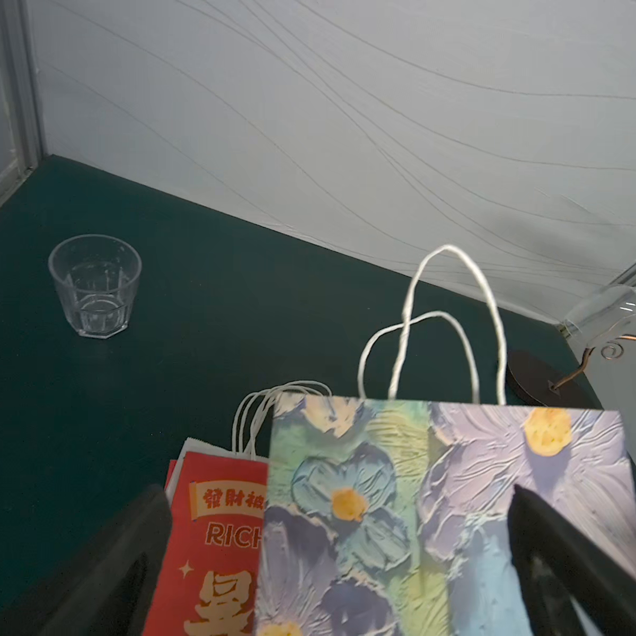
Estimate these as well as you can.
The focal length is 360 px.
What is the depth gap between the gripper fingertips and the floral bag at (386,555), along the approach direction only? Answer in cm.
around 6.0 centimetres

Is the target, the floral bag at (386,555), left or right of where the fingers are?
right

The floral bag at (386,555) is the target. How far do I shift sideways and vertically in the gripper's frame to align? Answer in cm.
right by 2.9 centimetres / down by 12.4 centimetres

